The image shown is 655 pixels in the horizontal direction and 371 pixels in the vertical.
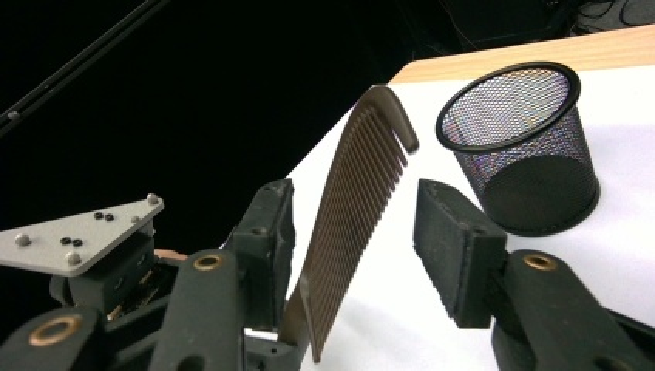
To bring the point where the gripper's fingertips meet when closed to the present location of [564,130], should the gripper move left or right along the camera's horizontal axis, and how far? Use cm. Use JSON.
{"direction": "right", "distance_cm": 13.3}

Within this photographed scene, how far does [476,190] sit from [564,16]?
1.556 metres

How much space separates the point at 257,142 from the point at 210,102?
22.5 cm

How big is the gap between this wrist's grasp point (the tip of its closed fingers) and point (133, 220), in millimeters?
136

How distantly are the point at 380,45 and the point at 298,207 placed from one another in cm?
129.1

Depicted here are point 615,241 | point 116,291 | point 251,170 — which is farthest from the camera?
point 251,170

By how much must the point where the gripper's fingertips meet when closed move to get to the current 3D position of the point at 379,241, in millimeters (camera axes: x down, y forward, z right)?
(52, 232, 45)

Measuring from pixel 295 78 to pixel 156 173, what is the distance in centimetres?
62.7

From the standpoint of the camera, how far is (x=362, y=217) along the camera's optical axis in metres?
0.121

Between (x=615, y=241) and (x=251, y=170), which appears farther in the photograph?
(x=251, y=170)

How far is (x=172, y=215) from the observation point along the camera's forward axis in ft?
3.857

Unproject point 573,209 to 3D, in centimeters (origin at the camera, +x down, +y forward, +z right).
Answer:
(1.7, 23.4, 17.4)

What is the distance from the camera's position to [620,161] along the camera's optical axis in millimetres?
252

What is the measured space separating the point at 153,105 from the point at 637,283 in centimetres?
117.4

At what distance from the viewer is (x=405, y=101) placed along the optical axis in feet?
1.687

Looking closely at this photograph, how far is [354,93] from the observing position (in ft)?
4.993

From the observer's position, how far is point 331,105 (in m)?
1.460

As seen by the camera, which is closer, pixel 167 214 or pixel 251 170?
pixel 167 214

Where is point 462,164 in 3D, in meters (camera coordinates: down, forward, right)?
(-0.014, 0.240, 0.097)

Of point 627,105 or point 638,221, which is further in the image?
point 627,105

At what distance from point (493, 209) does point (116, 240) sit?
251 millimetres

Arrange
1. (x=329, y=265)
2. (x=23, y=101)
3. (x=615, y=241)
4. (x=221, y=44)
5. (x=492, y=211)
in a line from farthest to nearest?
(x=221, y=44), (x=23, y=101), (x=492, y=211), (x=615, y=241), (x=329, y=265)

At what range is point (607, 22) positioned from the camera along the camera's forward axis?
4.342 ft

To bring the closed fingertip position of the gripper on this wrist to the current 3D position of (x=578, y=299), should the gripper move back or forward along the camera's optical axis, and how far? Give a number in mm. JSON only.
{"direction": "back", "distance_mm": 53}

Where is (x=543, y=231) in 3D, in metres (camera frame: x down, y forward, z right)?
(0.034, 0.245, 0.158)

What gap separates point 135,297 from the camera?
20.4 centimetres

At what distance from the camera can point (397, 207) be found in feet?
1.189
